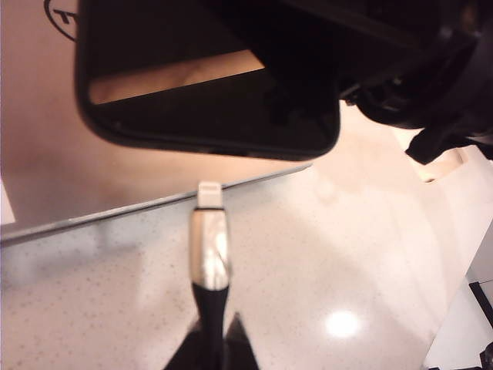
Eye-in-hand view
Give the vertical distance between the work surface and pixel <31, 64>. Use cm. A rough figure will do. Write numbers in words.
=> Two centimetres.
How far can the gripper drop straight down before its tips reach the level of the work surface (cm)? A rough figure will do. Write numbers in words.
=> Nine centimetres.
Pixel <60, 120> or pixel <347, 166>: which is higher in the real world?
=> Pixel <60, 120>.
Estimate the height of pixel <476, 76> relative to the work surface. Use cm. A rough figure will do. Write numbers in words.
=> Sixteen centimetres.
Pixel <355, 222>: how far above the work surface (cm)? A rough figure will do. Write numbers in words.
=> Zero centimetres.
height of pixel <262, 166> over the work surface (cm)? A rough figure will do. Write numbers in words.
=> Two centimetres.
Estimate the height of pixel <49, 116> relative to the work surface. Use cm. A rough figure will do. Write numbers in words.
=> Two centimetres.
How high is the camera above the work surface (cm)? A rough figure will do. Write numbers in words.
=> Seventeen centimetres.
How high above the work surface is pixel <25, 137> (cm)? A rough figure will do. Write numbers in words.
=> Two centimetres.
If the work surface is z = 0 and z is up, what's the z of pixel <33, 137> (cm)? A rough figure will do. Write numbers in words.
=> Two centimetres.
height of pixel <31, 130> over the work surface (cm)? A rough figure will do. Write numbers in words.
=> Two centimetres.
